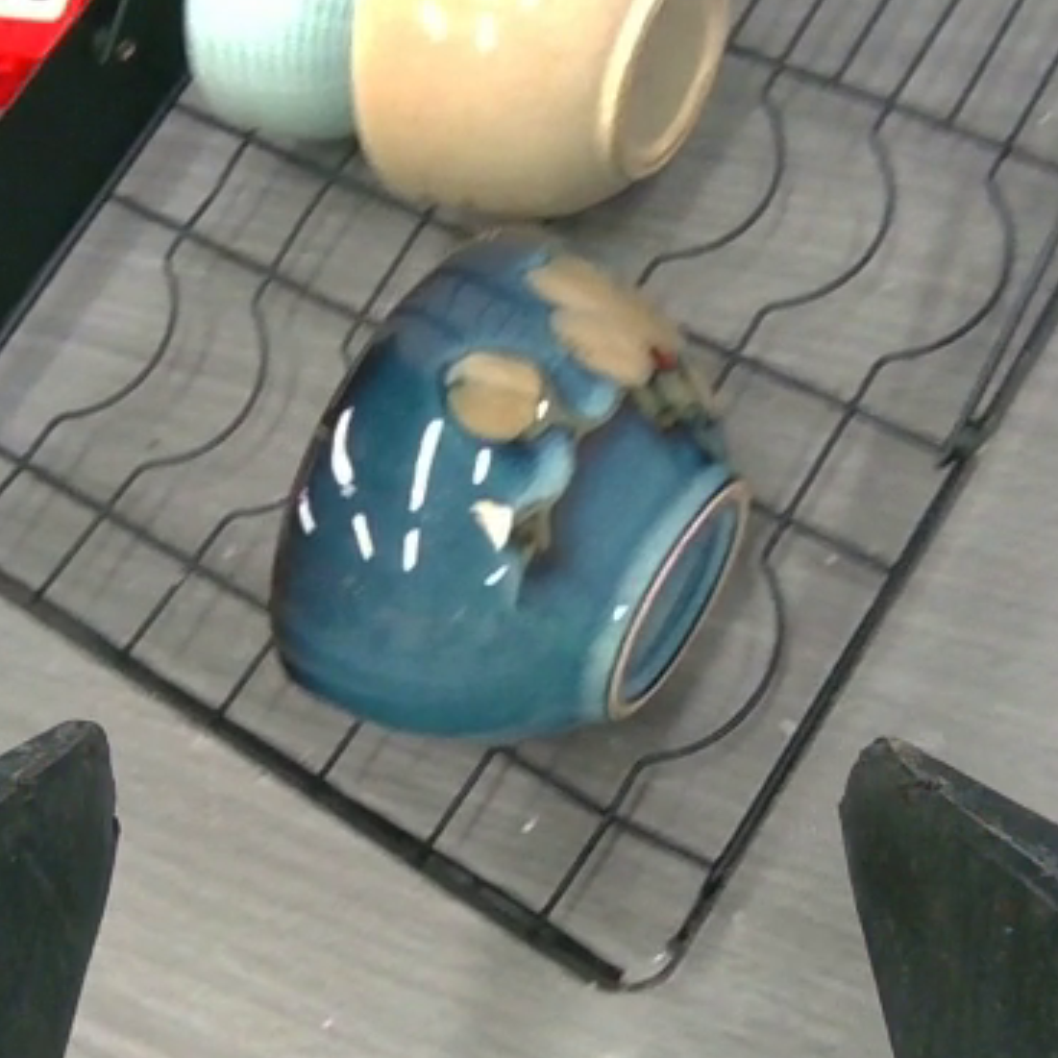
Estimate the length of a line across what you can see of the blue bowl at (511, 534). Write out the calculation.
Real size ≈ 10.5 cm
Edges: (389, 728), (642, 301)
Apparent size = √((642 − 389)² + (728 − 301)²) = 496 px
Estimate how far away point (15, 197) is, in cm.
37.2
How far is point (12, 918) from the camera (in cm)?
12.0
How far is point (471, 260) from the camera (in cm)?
25.4
